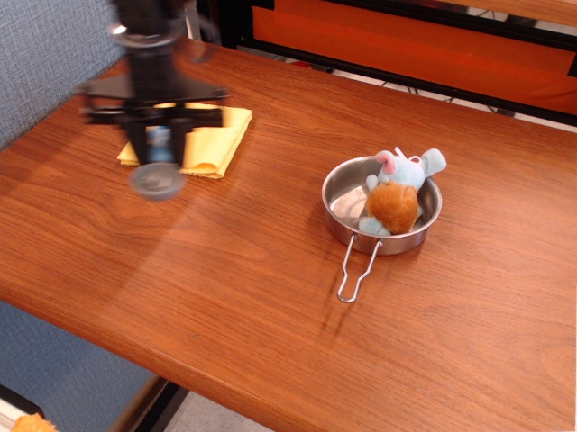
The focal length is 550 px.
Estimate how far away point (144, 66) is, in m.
0.35
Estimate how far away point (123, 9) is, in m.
0.33
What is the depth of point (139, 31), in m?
0.34
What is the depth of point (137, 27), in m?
0.34
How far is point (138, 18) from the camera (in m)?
0.33
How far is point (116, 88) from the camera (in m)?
0.38
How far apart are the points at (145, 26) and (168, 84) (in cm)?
4.2
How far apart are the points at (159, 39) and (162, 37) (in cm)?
0.3
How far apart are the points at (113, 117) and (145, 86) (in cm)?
4.1
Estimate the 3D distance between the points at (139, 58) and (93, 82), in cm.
5.1
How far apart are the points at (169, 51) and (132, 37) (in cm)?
2.4
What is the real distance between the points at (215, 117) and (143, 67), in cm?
6.2
